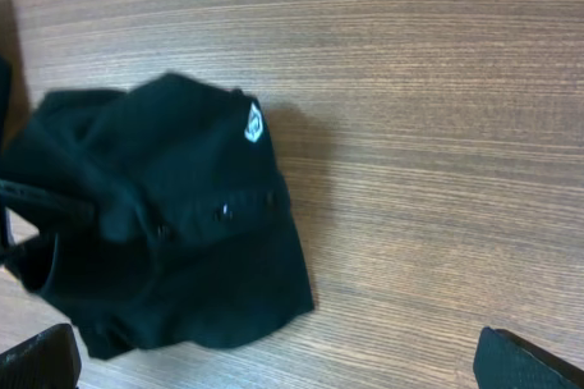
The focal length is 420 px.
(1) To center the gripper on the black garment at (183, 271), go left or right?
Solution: Left
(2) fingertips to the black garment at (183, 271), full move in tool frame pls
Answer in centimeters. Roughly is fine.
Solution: Left: 7 centimetres, down: 9 centimetres, forward: 16 centimetres
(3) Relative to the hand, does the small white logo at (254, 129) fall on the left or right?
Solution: Left
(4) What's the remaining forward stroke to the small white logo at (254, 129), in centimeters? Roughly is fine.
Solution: 19 centimetres
